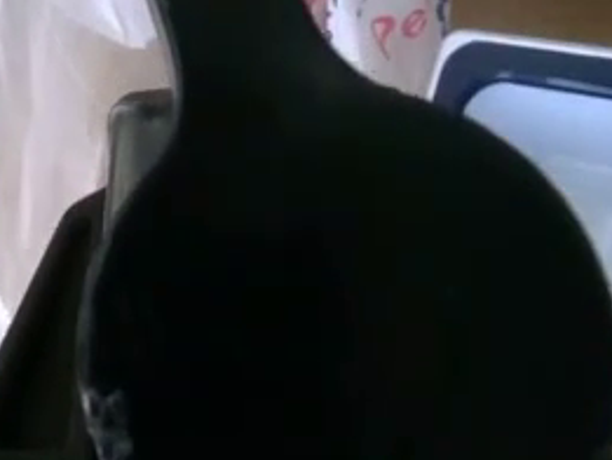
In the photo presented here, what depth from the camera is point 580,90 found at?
0.26 metres

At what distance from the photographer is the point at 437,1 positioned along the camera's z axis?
0.32m

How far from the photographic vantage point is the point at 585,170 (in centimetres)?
24.9

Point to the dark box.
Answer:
(362, 353)

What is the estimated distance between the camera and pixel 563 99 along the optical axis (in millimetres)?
257
